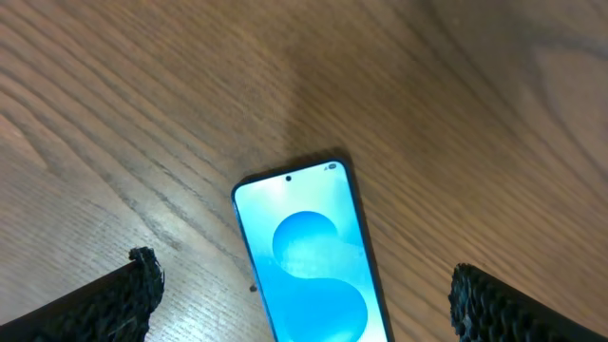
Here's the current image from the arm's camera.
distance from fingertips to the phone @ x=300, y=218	10.3 centimetres
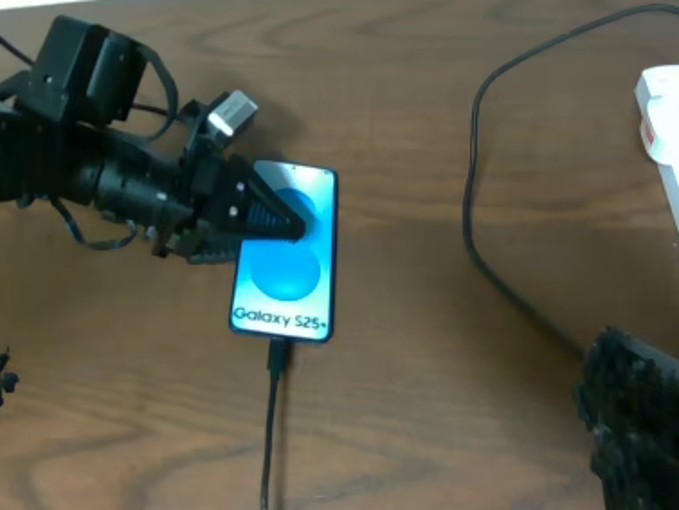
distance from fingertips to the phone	36.2 centimetres
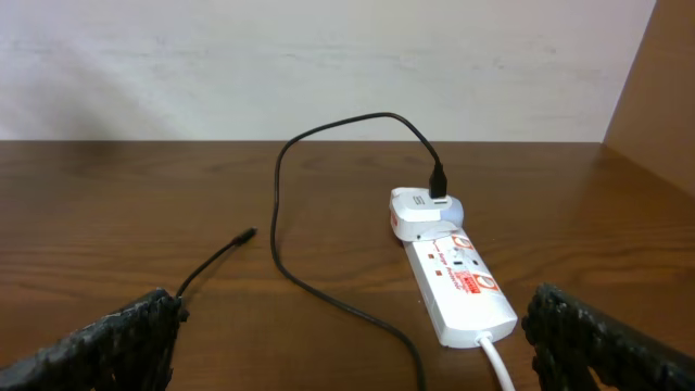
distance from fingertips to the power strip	21.2 centimetres
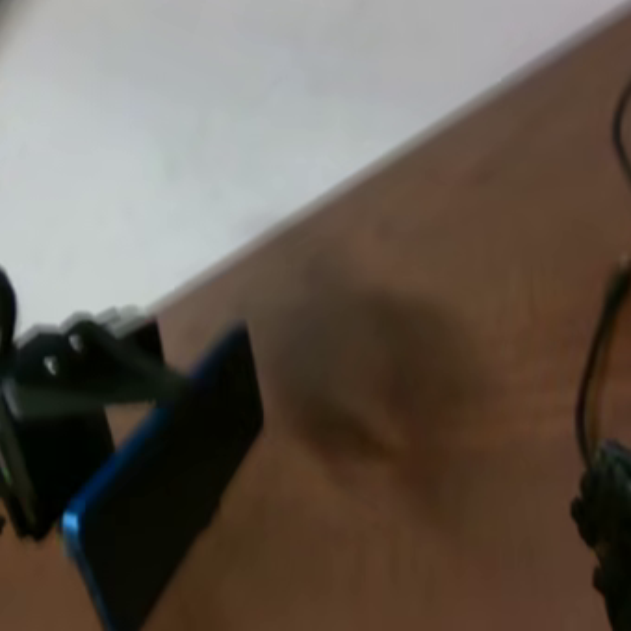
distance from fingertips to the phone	17.6 centimetres
